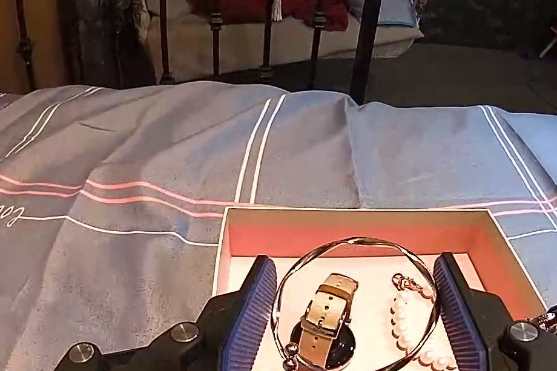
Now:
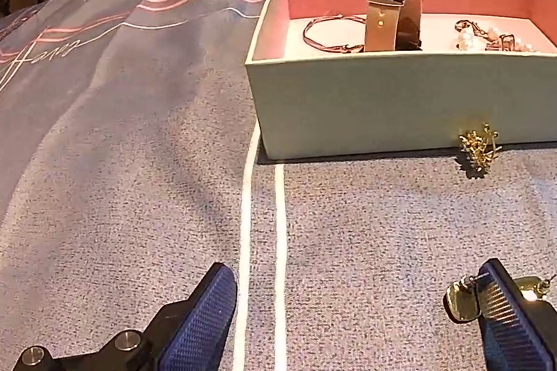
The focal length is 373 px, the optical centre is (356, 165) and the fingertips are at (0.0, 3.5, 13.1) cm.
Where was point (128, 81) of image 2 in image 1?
[78, 311]
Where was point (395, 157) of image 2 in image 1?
out of view
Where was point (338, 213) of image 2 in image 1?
out of view
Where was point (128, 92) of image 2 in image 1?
[81, 329]
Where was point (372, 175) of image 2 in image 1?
out of view
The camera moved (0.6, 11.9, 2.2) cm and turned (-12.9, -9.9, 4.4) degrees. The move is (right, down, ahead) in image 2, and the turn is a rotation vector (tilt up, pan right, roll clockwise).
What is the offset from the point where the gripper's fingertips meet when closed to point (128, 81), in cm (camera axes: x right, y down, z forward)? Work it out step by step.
Same point in image 1: (78, 311)
Lens distortion: too large to triangulate
Depth by eye ~ 20.6 cm
Right of the camera ~ -14.9 cm
Down from the camera ~ -5.5 cm
Offset = (right, down, depth) - fingertips = (-14.9, -5.5, 20.6) - (0.0, 3.5, 13.1) = (-14.9, -9.0, 7.5) cm
Would closing now pinch that exact spot? no
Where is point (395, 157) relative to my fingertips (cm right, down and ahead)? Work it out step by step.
Same point in image 1: out of view, so can't triangulate
Depth by eye ~ 15.9 cm
Right of the camera = (x - centre x) * depth / focal length = (395 - 356) * 15.9 / 373 = 1.7 cm
Down from the camera = (y - centre y) * depth / focal length = (157 - 165) * 15.9 / 373 = -0.3 cm
Offset = (right, down, depth) - fingertips = (1.7, -0.3, 15.9) - (0.0, 3.5, 13.1) = (1.7, -3.8, 2.8) cm
Would closing now pinch that exact spot? no
